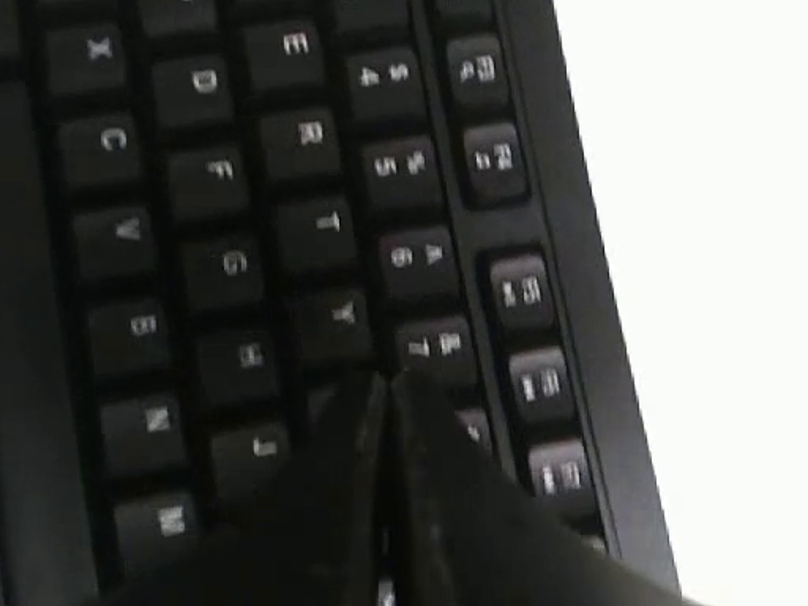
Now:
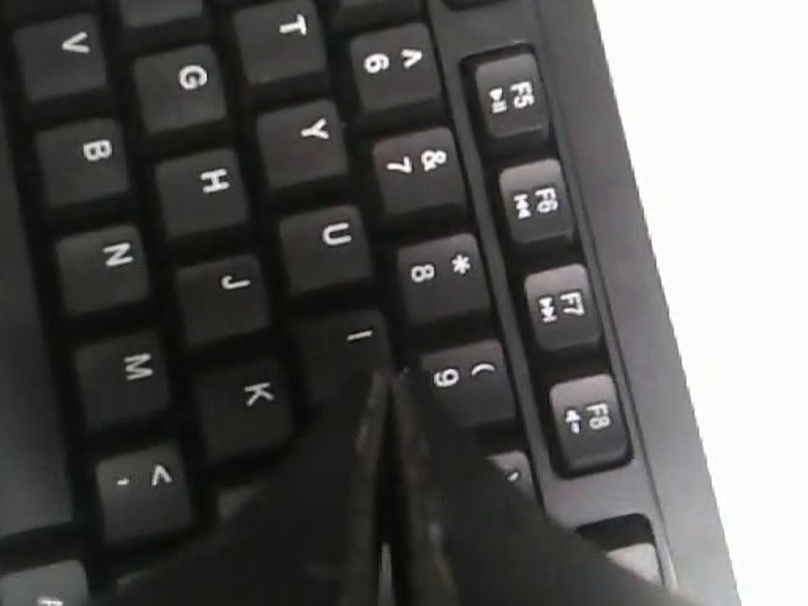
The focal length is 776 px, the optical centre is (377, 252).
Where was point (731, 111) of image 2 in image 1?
[713, 295]
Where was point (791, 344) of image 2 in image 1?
[758, 511]
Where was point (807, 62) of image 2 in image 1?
[781, 253]
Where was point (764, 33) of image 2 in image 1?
[744, 226]
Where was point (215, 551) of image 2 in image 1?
on the gripper
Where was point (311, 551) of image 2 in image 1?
on the gripper
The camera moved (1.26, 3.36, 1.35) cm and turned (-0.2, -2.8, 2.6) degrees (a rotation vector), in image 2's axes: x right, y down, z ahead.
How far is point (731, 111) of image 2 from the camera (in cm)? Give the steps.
Same point in image 1: (713, 295)
Lens distortion: small
With the camera's turn undone = (713, 295) rotated by (0.2, 2.8, -2.6) degrees = (761, 277)
Disparity in y = 277 − 111 = 166 px
Pixels from centre = 277 − 252 = 25 px
Depth = (focal length × move down − pixels from centre × move ahead) ÷ disparity = (776 × 3.36 − 25 × 1.35) ÷ 166 = (2607.36 − 33.75) ÷ 166 = 2573.61 ÷ 166 = 15.5 cm
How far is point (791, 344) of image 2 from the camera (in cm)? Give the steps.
Same point in image 1: (758, 511)
Lens distortion: small
With the camera's turn undone = (758, 511) rotated by (0.2, 2.8, -2.6) degrees = (818, 496)
Disparity in y = 496 − 344 = 152 px
Pixels from centre = 496 − 252 = 244 px
Depth = (focal length × move down − pixels from centre × move ahead) ÷ disparity = (776 × 3.36 − 244 × 1.35) ÷ 152 = (2607.36 − 329.4) ÷ 152 = 2277.96 ÷ 152 = 15.0 cm
